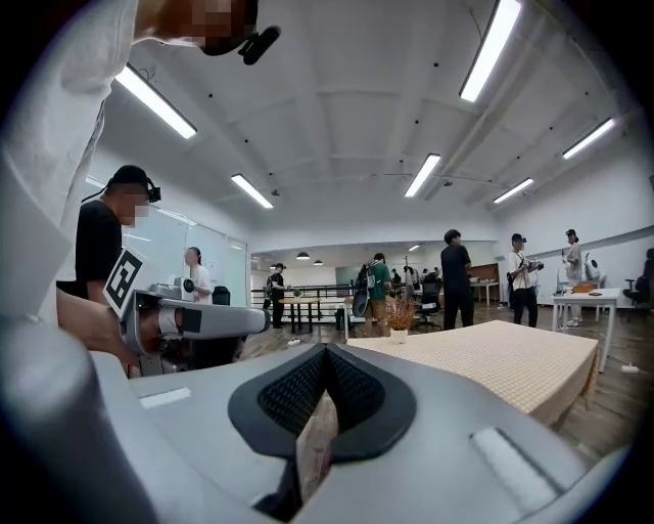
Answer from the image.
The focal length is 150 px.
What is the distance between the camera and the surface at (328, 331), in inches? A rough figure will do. 136 in.
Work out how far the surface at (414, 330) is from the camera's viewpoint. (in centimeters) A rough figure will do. 295 cm.
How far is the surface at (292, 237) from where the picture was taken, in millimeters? 4266 mm.
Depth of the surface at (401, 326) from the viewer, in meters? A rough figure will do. 0.78 m.
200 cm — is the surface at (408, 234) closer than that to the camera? No.
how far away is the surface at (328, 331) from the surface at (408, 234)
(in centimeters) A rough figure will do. 328 cm.
